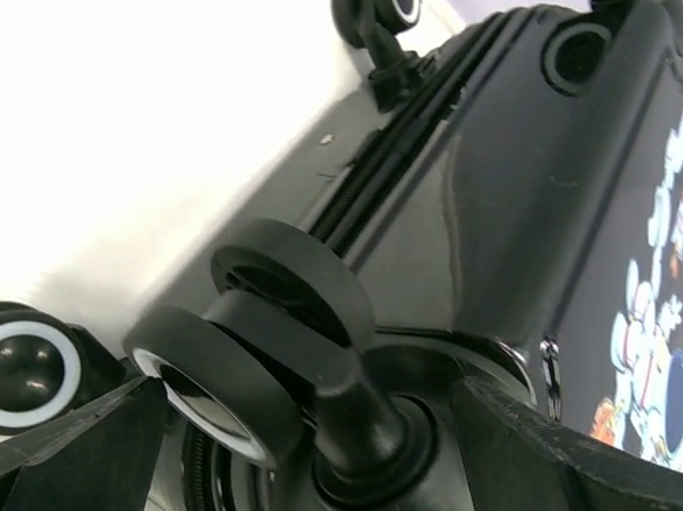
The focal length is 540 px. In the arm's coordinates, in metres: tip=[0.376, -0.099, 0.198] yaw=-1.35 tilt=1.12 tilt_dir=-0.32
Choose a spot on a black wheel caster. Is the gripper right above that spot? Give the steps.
Black wheel caster: at (8, 361)
Going straight down, the gripper lands at: (300, 382)
Offset right in the image ≈ -0.027 m
Offset up in the image ≈ -0.002 m
Image right, in the arm's axes = (cos(yaw), sin(yaw)) = (cos(-1.35), sin(-1.35)) = (0.219, -0.976)
Image up, in the arm's axes = (-sin(yaw), cos(yaw)) = (0.976, 0.219)
Move = offset right × image right + offset up × image up = -0.027 × (0.219, -0.976) + (-0.002) × (0.976, 0.219) = (-0.008, 0.026) m
Goal = tip + move = (0.376, -0.099) + (-0.008, 0.026) = (0.368, -0.073) m
Length of the move = √((-0.008)² + 0.026²) = 0.027 m
Lined up (within 0.02 m)? 0.027 ≥ 0.02, so no
